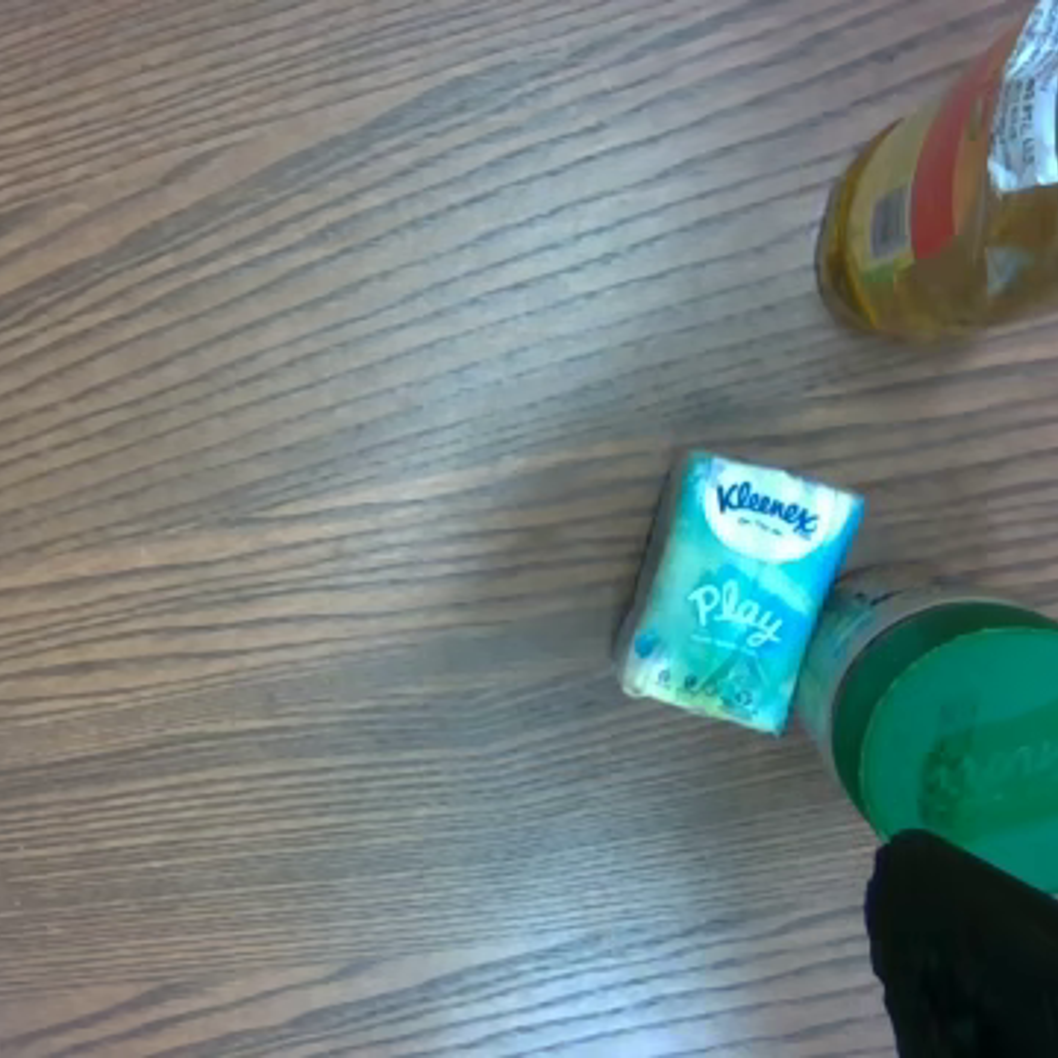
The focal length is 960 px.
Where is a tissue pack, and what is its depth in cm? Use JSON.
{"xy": [753, 530], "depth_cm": 26.5}
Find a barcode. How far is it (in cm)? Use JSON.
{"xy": [889, 210], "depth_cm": 22.5}
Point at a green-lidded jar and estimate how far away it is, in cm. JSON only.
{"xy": [988, 730], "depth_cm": 21.4}
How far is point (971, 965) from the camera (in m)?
0.078
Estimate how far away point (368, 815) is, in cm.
32.8
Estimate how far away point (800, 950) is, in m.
0.308
